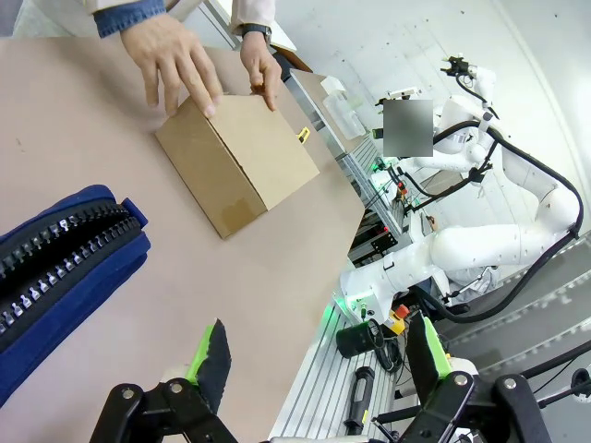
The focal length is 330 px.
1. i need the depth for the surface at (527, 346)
2.42 meters.
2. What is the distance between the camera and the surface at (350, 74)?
3.03 meters.
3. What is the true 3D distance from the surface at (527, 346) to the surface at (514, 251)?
2.55 meters.
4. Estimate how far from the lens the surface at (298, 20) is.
2.86 meters.
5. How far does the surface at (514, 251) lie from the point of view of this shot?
0.71 meters.
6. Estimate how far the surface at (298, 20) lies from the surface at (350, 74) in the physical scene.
0.75 meters.
